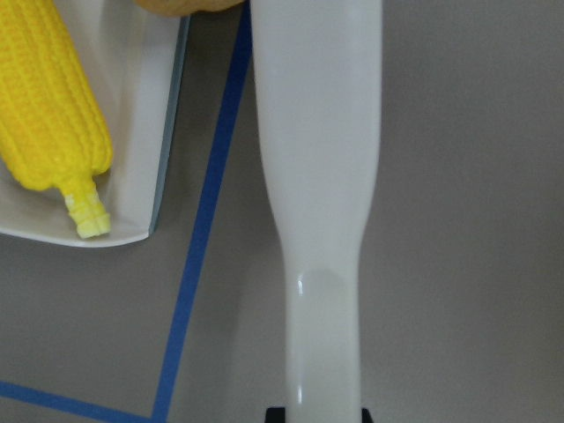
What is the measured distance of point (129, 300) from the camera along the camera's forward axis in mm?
250

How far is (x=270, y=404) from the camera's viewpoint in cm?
25.7

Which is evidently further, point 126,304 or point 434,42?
point 126,304

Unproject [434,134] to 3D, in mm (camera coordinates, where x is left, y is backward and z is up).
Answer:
(-86, -230, 43)

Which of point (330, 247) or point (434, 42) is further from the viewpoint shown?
point (434, 42)

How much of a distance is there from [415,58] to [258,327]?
181 millimetres

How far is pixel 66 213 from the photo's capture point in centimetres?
23.4

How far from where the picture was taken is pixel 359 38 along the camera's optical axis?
11.9 cm

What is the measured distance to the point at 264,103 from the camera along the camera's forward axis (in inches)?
4.85

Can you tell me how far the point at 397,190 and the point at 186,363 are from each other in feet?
0.547

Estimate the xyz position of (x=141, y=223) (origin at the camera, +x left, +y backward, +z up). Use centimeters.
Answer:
(8.4, -24.1, -0.8)

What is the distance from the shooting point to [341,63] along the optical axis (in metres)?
0.119

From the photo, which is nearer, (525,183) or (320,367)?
(320,367)

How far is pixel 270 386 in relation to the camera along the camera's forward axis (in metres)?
0.255

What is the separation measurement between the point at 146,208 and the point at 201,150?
4.7cm

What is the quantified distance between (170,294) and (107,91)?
4.91 inches

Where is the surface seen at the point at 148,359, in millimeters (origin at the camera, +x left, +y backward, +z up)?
(84, -255, -93)

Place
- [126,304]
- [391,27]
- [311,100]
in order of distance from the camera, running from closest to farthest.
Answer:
1. [311,100]
2. [391,27]
3. [126,304]

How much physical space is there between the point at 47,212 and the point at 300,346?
0.597ft

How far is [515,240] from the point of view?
237 millimetres

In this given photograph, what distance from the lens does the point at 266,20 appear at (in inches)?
4.72

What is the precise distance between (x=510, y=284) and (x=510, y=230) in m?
0.033

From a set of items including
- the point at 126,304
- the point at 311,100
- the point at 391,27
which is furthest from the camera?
the point at 126,304
